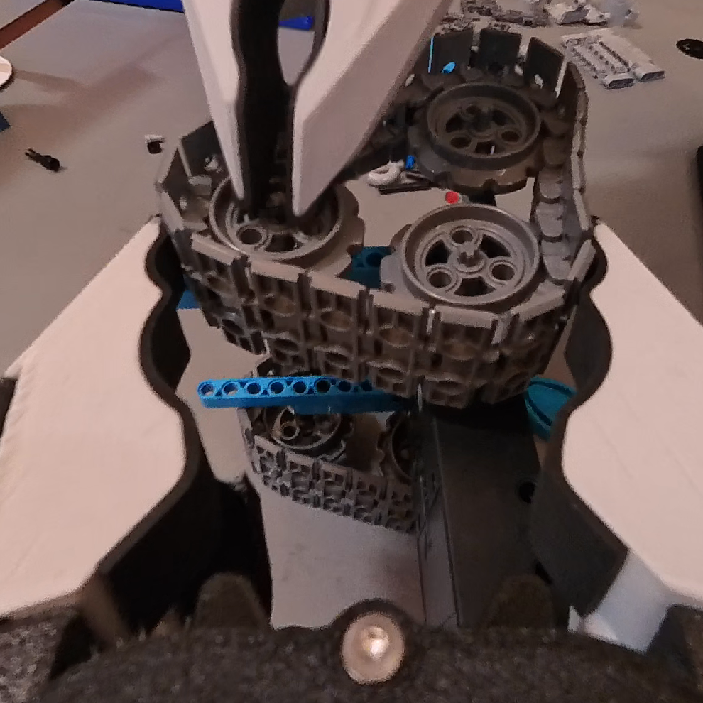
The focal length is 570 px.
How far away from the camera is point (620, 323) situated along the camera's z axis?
9.5cm

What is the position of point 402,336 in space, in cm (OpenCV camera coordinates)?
(1.0, -0.4, 11.2)

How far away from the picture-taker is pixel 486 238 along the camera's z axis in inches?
4.85

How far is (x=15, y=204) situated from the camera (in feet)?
1.045

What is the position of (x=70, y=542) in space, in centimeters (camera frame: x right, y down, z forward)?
(-3.1, 2.0, 6.9)

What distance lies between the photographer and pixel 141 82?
0.389 meters

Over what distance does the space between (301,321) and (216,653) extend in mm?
68

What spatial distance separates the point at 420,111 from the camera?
138 mm

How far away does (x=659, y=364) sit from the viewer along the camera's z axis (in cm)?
8.7

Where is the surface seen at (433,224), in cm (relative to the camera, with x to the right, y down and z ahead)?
(1.9, -3.0, 12.5)

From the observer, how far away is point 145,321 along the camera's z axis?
99 mm

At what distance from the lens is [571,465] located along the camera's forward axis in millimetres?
74

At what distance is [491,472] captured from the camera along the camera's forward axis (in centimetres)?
12.8
